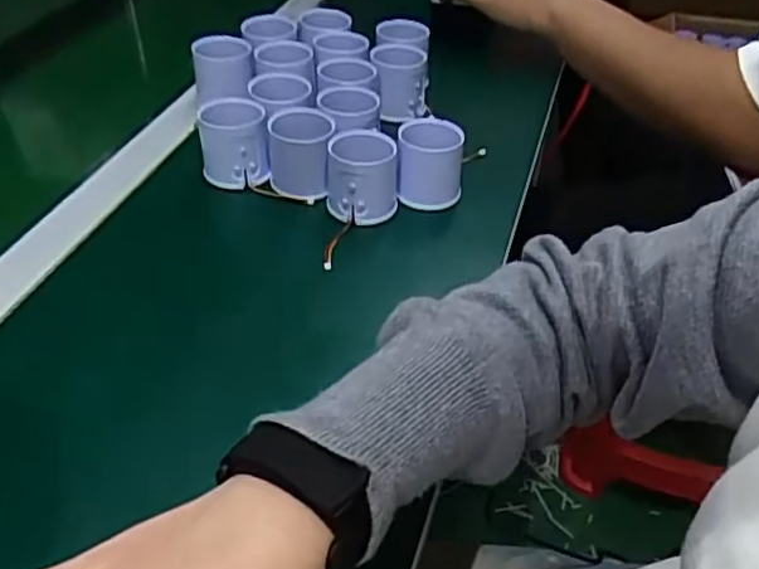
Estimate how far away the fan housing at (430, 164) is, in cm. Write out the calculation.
Opposite edges: (432, 116), (431, 211)
Real size: about 7.7 cm
Apparent size = sqrt((432 - 431)^2 + (211 - 116)^2) = 95 px
Focal length: about 740 px
Distance = focal length * real size / apparent size = 740 * 7.7 / 95 = 60.0 cm
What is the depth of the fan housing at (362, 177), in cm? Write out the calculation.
Opposite edges: (362, 129), (362, 226)
Real size: about 7.6 cm
Apparent size = 226 - 129 = 97 px
Distance = focal length * real size / apparent size = 740 * 7.6 / 97 = 58.0 cm
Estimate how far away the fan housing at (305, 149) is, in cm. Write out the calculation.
Opposite edges: (308, 107), (308, 203)
Real size: about 7.8 cm
Apparent size = 203 - 107 = 96 px
Distance = focal length * real size / apparent size = 740 * 7.8 / 96 = 60.1 cm
